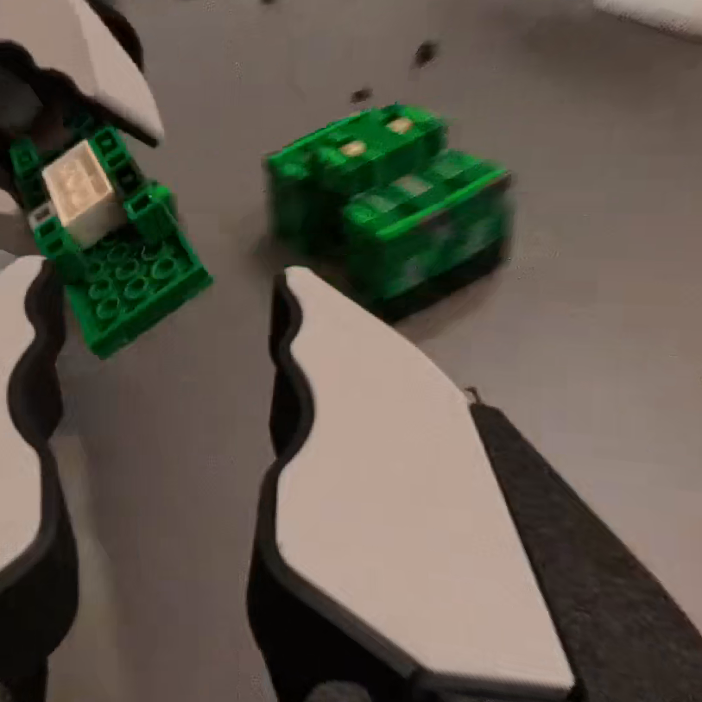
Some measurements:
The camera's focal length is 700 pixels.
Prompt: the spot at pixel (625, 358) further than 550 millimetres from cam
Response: no

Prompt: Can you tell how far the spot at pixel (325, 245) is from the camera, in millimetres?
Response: The spot at pixel (325, 245) sits about 368 millimetres away.

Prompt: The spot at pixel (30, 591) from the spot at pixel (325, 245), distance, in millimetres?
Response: Around 314 millimetres.

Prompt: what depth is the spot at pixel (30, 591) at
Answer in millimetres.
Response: It's 64 millimetres away.

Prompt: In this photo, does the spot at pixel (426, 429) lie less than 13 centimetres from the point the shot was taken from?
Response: yes

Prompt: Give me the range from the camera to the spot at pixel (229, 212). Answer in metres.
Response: The camera is 0.405 metres from the spot at pixel (229, 212).

